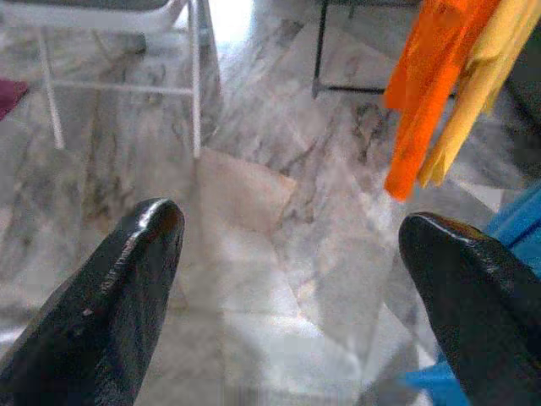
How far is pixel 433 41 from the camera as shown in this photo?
530 millimetres

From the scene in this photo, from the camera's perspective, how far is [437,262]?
0.273 ft

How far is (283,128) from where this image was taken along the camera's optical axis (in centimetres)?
105.5

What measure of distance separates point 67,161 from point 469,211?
1.096 m

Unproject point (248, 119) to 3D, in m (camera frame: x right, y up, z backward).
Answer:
(-0.074, 0.261, -1.071)

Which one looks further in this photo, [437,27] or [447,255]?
[437,27]

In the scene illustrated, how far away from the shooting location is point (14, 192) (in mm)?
887

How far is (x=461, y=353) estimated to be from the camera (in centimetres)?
7.5

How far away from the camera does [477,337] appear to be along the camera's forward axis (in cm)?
6.9

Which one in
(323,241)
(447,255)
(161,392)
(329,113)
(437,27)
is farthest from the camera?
(329,113)

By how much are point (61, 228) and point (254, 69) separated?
0.802 metres

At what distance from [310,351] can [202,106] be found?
790 millimetres

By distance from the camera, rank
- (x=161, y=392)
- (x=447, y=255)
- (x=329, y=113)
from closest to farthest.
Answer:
(x=447, y=255), (x=161, y=392), (x=329, y=113)

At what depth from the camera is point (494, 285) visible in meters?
0.064

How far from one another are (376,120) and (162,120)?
0.670 m

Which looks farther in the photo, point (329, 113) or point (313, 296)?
point (329, 113)

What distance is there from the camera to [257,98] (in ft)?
3.710

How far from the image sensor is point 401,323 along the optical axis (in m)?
0.742

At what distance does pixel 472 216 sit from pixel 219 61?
3.169ft

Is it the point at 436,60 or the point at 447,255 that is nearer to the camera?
the point at 447,255

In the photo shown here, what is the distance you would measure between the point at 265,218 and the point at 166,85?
2.041 ft

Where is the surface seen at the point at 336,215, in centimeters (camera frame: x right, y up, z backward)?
(16.3, -3.0, -88.7)

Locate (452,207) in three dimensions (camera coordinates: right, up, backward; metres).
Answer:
(0.476, -0.011, -0.904)
